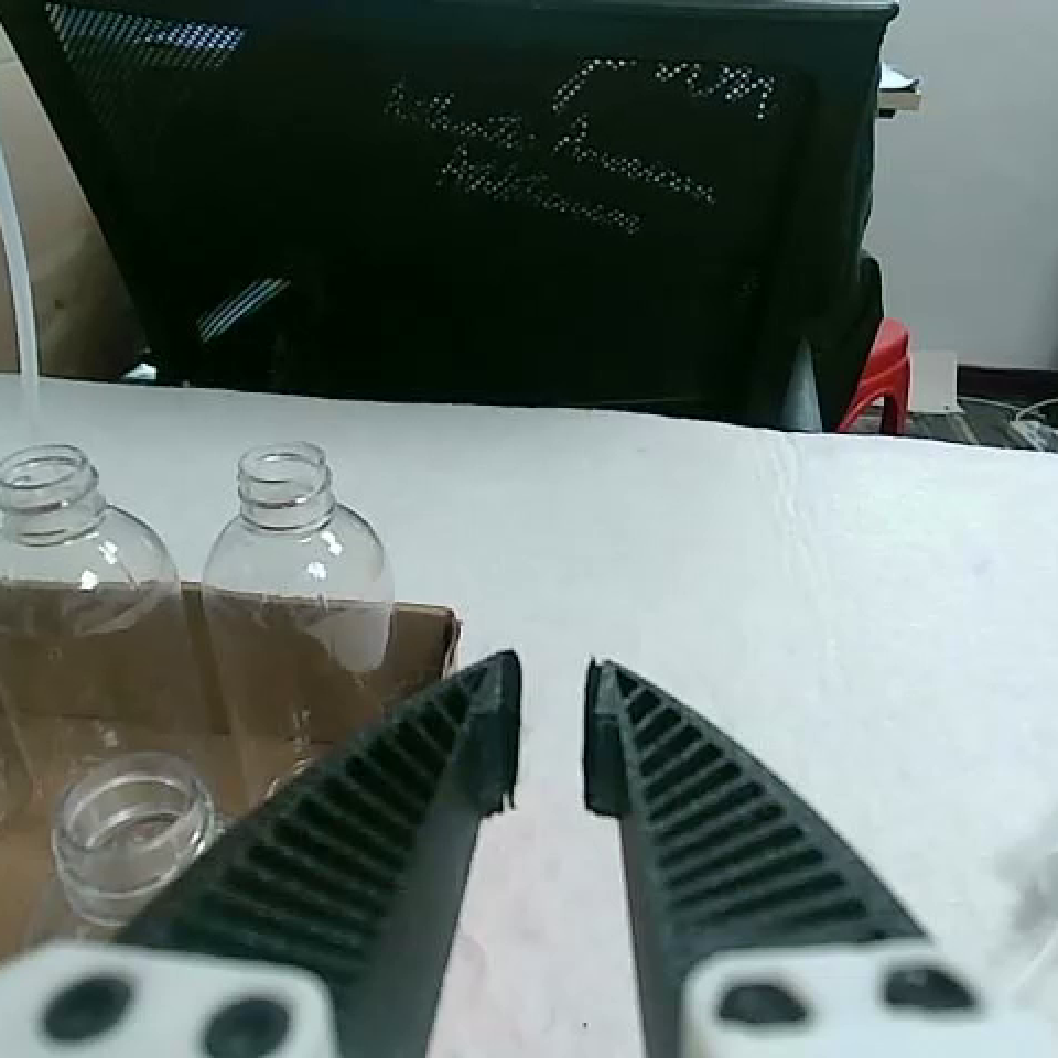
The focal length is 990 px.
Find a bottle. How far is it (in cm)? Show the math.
Location: (296, 585)
Edges: (209, 635), (391, 592)
Size in pixels = √((391 − 209)² + (635 − 592)²) = 187 px
True size ≈ 4.0 cm
Distance = focal length × true size ÷ size in pixels = 990 × 4.0 ÷ 187 = 21.2 cm
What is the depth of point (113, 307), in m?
1.577
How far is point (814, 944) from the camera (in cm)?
8.4
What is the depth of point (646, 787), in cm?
10.8
